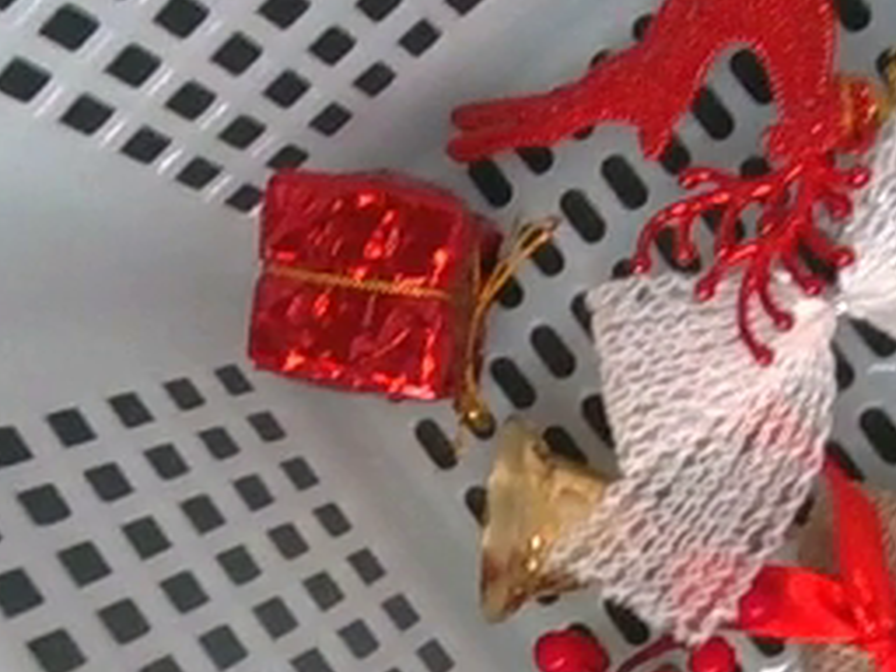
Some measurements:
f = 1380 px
**Question:** Bucketing x into two bins where bin 0 is the right half, which does the red glitter reindeer fall in, column 0 or column 1?
(A) column 1
(B) column 0
**Answer:** (B) column 0

**Question:** Tap the red glitter reindeer on its side farthest from the shiny red gift-box ornament. Does it scoot left or right as the camera sees it?
(A) left
(B) right
**Answer:** (A) left

